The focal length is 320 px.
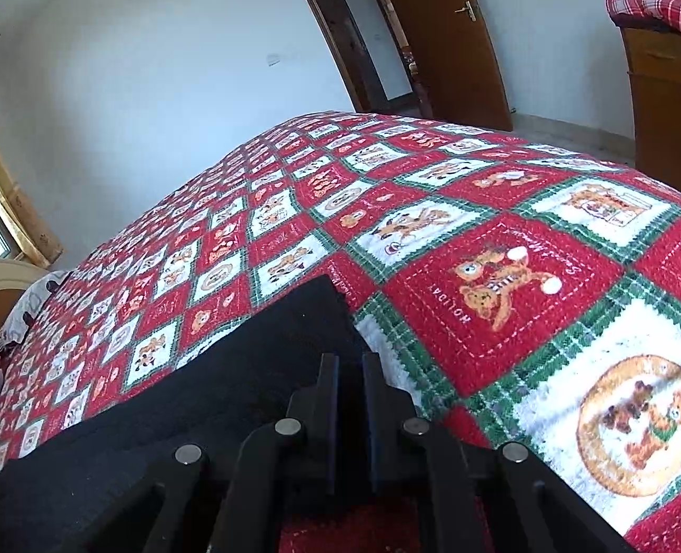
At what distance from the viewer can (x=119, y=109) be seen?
171.5cm

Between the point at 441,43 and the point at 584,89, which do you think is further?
the point at 441,43

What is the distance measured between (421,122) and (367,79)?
3.512 meters

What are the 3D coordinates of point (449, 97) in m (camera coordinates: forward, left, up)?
(2.374, -0.935, 1.550)

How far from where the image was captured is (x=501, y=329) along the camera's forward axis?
0.118 meters

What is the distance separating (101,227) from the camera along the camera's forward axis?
80.25 inches

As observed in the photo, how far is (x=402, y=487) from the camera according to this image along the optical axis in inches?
2.44

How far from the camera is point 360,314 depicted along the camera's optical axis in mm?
185

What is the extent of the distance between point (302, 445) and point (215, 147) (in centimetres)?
246.3

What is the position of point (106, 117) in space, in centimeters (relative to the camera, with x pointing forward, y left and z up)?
(169.3, 171.8, 116.5)

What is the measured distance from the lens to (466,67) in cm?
194.0

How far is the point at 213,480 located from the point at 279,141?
3.395ft

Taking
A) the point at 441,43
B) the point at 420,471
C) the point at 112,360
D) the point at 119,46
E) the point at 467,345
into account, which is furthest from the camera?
the point at 441,43

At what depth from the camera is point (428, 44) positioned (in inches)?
83.45

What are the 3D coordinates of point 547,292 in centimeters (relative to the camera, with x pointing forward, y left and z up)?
(11.9, -8.9, -0.7)

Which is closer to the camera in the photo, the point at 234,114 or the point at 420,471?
the point at 420,471

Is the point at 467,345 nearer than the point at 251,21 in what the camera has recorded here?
Yes

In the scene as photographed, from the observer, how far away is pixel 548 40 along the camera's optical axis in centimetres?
120.0

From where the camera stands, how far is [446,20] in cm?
174.0

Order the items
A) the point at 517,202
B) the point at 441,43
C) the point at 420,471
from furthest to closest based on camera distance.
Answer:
the point at 441,43 → the point at 517,202 → the point at 420,471

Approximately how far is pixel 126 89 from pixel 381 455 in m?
2.627

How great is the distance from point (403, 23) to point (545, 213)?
3.003 metres

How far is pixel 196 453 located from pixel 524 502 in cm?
7.5
